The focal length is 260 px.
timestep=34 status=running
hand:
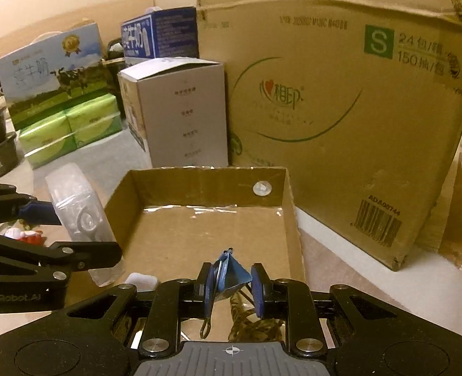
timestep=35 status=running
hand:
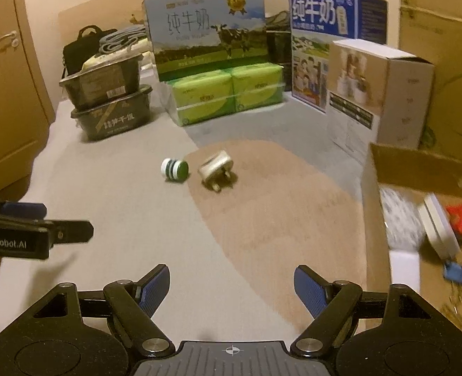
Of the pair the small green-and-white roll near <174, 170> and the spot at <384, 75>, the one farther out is the small green-and-white roll near <174, 170>.
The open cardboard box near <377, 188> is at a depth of 0.240 m.
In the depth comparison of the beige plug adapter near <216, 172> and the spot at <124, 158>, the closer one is the beige plug adapter near <216, 172>.
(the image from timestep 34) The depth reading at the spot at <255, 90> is 0.330 m.
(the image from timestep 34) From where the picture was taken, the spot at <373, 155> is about 0.232 m away.
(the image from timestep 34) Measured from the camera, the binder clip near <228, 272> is 0.125 m away.
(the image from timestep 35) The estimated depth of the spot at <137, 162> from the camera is 0.452 m.
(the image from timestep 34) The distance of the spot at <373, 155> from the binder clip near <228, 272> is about 0.193 m.
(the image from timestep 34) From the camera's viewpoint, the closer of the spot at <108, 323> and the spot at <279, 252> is the spot at <108, 323>.
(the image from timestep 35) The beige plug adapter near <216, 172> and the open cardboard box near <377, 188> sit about 0.207 m from each other.
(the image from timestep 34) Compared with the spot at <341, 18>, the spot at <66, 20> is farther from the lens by 0.955 m.
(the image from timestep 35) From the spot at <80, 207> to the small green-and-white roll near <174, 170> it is 0.165 m.
